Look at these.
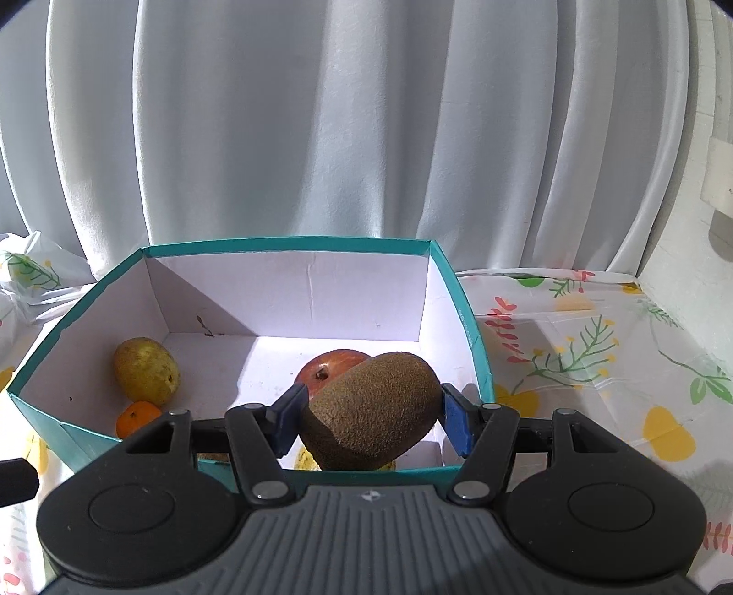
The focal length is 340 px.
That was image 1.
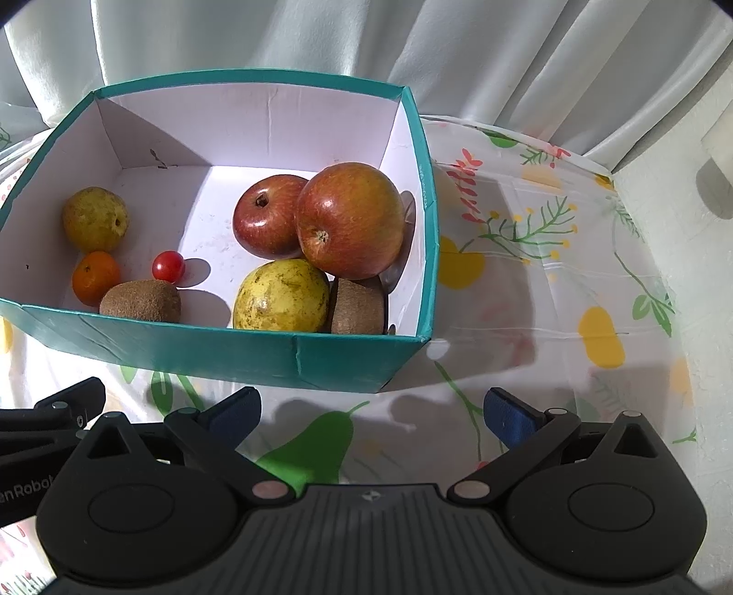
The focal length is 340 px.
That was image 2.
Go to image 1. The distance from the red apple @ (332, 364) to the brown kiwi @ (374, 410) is 120 millimeters.
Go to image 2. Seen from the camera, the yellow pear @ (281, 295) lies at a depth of 188 millimeters.
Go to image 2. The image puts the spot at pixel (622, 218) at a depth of 394 millimeters.
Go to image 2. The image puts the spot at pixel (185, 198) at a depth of 270 millimeters.
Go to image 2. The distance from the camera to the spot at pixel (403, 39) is 280 millimeters.
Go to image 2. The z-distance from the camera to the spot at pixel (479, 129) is 382 millimeters.
